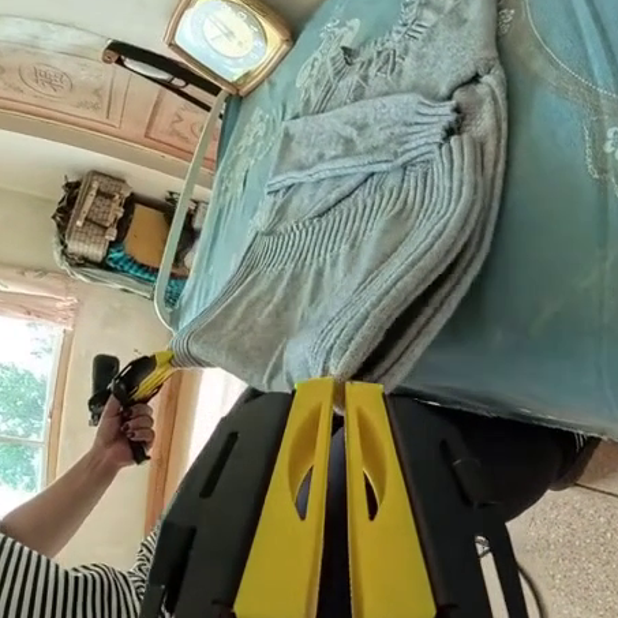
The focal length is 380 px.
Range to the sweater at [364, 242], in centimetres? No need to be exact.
39 cm, roughly.
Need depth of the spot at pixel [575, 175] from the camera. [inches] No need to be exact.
The depth is 9 in.
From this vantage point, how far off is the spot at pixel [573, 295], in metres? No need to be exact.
I'd estimate 0.20 m.
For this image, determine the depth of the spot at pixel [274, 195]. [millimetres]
Roughly 681 mm from the viewpoint.
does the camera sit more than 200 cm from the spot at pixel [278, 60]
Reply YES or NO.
NO
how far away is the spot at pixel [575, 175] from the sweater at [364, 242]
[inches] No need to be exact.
roughly 8 in
